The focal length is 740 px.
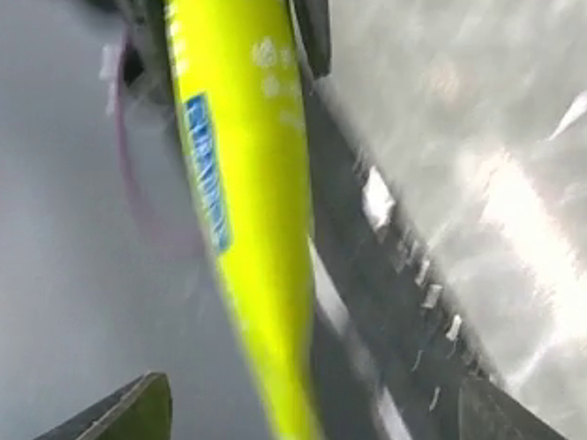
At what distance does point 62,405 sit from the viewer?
618 millimetres

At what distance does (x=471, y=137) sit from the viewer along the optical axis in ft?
1.377

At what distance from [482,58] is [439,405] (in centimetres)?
19.8

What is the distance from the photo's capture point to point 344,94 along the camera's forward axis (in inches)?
18.96

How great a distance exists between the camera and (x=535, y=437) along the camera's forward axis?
0.102 meters

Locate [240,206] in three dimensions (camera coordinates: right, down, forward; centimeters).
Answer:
(-1.0, -0.2, 14.9)

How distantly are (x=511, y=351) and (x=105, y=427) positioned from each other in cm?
31.5

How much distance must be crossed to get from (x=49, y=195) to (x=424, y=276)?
38.0 cm

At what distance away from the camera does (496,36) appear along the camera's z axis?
0.420 meters

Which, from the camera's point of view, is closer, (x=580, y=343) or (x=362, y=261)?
(x=580, y=343)

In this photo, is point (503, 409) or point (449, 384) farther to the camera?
point (449, 384)

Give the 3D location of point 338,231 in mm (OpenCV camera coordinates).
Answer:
(29, 8, 467)

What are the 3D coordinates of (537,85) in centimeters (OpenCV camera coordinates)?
(13.2, -7.2, 40.0)

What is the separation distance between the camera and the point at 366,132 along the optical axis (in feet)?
1.530

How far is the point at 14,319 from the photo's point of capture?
67.8cm

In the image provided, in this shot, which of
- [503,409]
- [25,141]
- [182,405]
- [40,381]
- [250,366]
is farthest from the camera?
[25,141]

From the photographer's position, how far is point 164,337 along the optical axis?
55.1cm

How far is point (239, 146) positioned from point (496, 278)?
11.01 inches

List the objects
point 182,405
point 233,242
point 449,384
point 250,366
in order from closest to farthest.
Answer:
point 233,242
point 449,384
point 250,366
point 182,405

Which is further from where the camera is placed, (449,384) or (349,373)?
(349,373)

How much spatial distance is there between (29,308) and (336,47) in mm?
368

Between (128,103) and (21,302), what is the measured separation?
21.0cm

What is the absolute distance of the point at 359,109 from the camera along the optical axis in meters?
0.472
